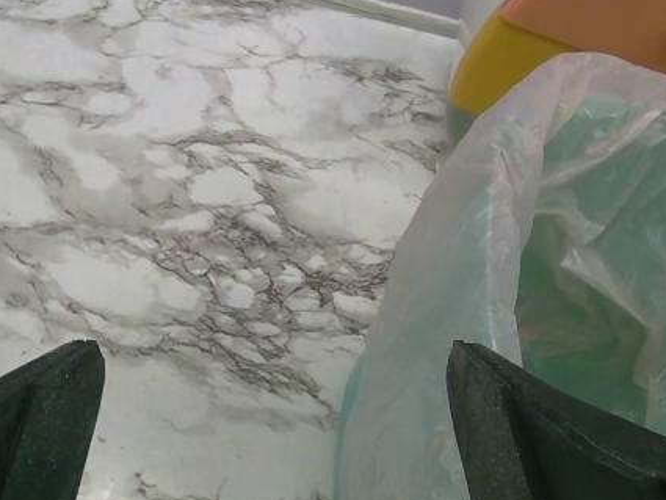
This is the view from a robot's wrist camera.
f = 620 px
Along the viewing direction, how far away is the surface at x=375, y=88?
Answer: ~60.1 centimetres
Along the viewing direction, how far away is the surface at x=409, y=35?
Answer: ~65.2 centimetres
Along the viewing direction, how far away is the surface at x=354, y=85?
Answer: ~59.5 centimetres
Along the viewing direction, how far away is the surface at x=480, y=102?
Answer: ~46.4 centimetres
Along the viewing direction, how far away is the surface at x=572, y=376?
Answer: ~41.1 centimetres
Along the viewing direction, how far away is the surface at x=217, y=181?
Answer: ~50.2 centimetres
